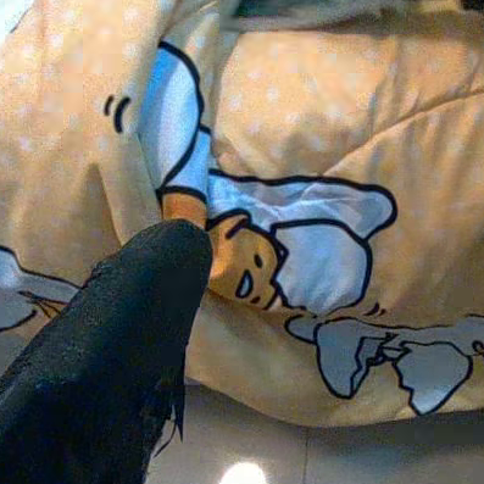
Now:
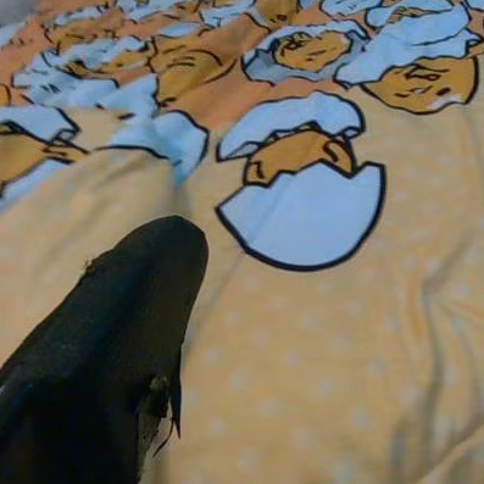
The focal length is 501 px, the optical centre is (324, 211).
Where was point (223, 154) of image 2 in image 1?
out of view
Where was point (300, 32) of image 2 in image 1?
out of view
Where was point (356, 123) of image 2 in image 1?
out of view
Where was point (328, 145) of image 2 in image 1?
out of view
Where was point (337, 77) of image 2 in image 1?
out of view
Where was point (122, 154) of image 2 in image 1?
out of view
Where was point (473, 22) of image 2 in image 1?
out of view
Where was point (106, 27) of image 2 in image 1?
out of view
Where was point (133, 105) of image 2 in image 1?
out of view
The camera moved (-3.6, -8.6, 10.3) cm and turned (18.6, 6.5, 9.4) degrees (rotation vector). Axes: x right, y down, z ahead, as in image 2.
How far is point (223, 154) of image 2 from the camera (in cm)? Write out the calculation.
Same point in image 1: out of view, so can't triangulate
Depth ≈ 46.5 cm
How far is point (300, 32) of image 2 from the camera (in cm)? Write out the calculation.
Same point in image 1: out of view, so can't triangulate
Depth ≈ 71.2 cm
